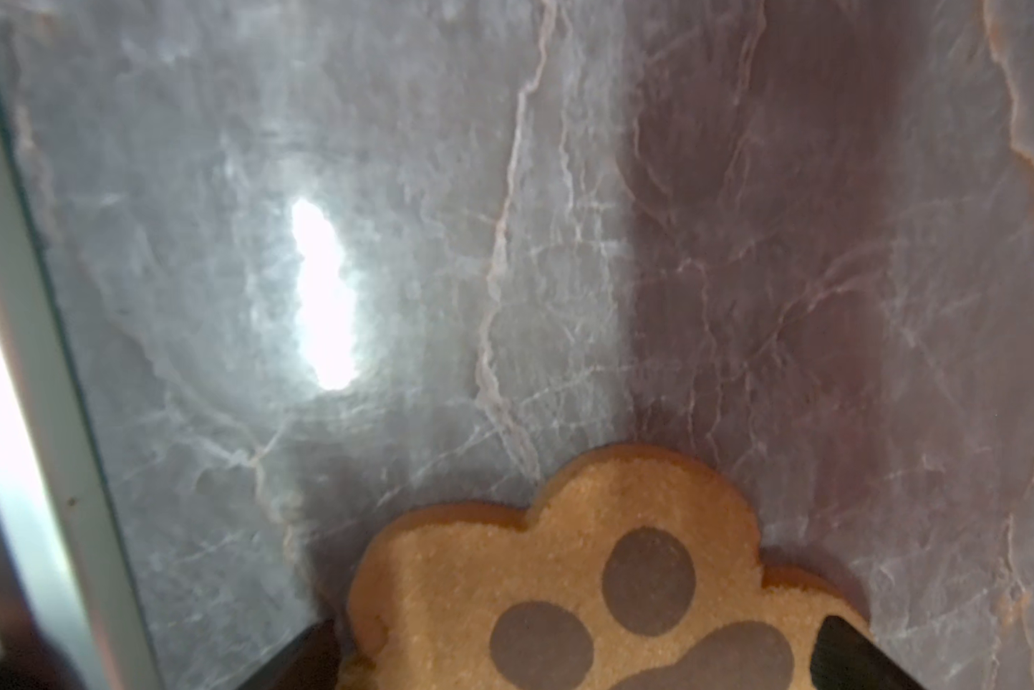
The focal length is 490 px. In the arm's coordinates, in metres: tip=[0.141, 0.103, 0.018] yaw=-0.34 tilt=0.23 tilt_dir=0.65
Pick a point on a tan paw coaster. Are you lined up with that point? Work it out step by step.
Tan paw coaster: pixel (583, 638)
Spot straight below the gripper: (567, 619)
Offset right in the image ≈ 0.003 m
Offset up in the image ≈ -0.005 m
Image right, in the arm's axes = (cos(yaw), sin(yaw)) = (cos(-0.34), sin(-0.34)) = (0.943, -0.333)
Image up, in the arm's axes = (-sin(yaw), cos(yaw)) = (0.333, 0.943)
Move = offset right × image right + offset up × image up = 0.003 × (0.943, -0.333) + (-0.005) × (0.333, 0.943) = (0.001, -0.006) m
Target = tip + move = (0.141, 0.103) + (0.001, -0.006) = (0.142, 0.097) m
Length of the move = √(0.001² + (-0.006)²) = 0.006 m
Lined up (within 0.02 m)? 0.006 < 0.02, so yes
